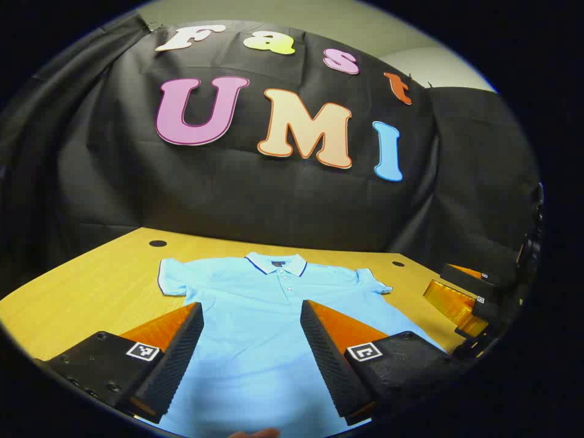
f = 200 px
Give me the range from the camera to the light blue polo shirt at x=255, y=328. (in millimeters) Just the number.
228
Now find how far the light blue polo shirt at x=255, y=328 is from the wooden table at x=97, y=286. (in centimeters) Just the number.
28.0
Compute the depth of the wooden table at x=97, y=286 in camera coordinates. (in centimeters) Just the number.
17.9
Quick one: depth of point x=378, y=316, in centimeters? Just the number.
28.6
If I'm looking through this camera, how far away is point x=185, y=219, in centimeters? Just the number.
54.9
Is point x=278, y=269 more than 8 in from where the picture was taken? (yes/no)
yes
